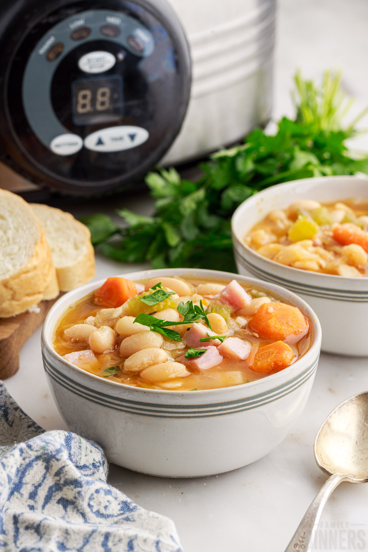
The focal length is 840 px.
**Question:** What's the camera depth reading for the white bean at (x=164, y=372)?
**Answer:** 35.7 centimetres

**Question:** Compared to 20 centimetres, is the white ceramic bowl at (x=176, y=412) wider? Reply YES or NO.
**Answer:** NO

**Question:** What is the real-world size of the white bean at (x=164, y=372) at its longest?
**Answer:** 2.1 centimetres

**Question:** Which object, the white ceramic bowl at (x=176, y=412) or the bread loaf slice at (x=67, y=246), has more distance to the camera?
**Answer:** the bread loaf slice

